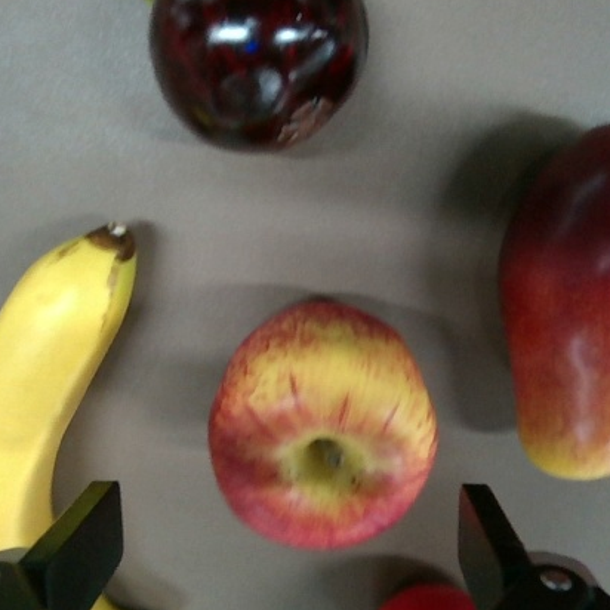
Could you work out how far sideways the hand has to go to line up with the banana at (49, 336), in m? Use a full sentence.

The lateral offset of the banana at (49, 336) from the gripper fingertips is 0.08 metres left.

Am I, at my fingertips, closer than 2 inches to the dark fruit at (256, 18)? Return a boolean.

false

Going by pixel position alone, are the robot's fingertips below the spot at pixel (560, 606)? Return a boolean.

False.

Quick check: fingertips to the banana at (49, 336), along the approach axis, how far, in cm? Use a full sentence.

Counting only the direction the gripper points, the banana at (49, 336) is ahead of the jaw tips by 2 centimetres.

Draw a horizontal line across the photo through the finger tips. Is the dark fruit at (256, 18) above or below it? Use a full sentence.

In the photo, the dark fruit at (256, 18) is above the finger tips.

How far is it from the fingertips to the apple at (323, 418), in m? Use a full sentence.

The distance from the fingertips to the apple at (323, 418) is 0.03 metres.

